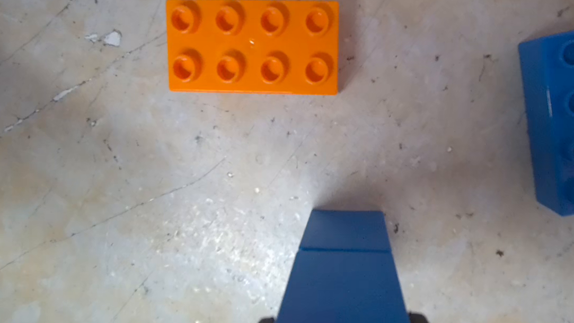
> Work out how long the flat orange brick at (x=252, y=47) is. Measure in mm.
I make the flat orange brick at (x=252, y=47) about 65mm.
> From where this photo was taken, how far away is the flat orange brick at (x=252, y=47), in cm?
I'd estimate 13.4cm.
